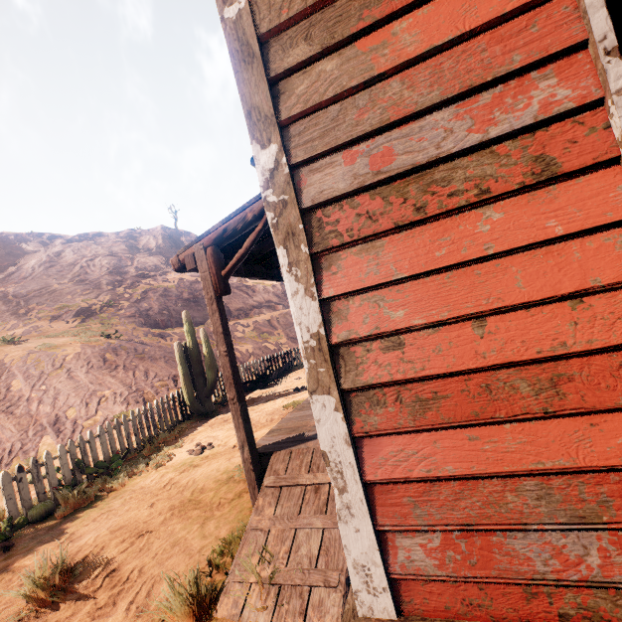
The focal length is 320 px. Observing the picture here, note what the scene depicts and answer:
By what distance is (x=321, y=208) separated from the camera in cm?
147

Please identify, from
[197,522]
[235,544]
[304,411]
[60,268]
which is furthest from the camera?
[60,268]

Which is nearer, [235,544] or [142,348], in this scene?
[235,544]

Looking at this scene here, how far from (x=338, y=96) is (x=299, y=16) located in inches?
17.2

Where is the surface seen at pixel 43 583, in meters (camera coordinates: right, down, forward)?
(-2.69, 2.75, 3.19)

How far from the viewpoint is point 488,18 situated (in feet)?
3.97

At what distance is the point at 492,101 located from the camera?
4.03 feet

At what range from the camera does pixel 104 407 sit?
10.6 m

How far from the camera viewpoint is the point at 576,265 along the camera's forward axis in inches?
45.5

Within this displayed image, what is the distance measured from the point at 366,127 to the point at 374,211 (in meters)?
0.36

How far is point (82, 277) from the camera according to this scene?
29.7m

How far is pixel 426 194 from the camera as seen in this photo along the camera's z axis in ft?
4.31

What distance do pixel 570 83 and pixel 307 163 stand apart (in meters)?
1.02

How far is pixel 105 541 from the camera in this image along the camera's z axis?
400 cm

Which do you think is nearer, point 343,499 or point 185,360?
point 343,499

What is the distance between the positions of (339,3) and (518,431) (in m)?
1.96

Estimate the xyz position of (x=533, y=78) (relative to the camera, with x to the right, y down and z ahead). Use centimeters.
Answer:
(83, -86, 118)

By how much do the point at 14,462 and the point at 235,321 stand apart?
16.4 m

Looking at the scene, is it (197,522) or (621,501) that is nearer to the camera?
(621,501)

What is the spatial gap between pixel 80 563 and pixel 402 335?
14.5 ft

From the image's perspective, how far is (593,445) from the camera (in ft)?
3.80

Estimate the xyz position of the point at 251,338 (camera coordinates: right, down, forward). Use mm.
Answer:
(-4002, 1858, 21549)

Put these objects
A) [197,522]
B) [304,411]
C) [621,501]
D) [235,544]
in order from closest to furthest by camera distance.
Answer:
[621,501] → [235,544] → [197,522] → [304,411]
